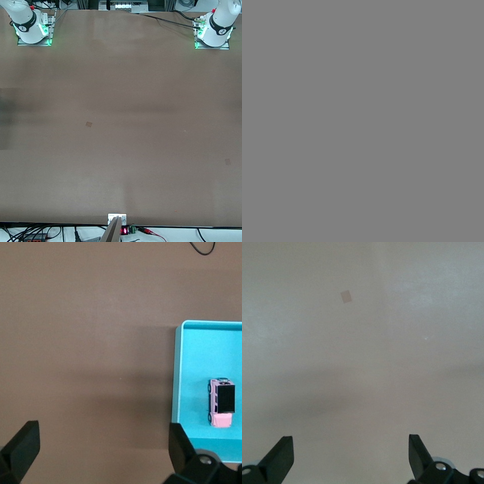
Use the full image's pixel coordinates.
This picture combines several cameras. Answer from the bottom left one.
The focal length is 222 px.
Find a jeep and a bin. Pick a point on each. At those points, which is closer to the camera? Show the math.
Jeep: at (221, 403), depth: about 53.6 cm
Bin: at (233, 324), depth: about 47.3 cm
Depths: 47.3 < 53.6
Closer: bin
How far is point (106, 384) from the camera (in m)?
0.594
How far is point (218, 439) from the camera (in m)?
0.593
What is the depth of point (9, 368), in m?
0.600
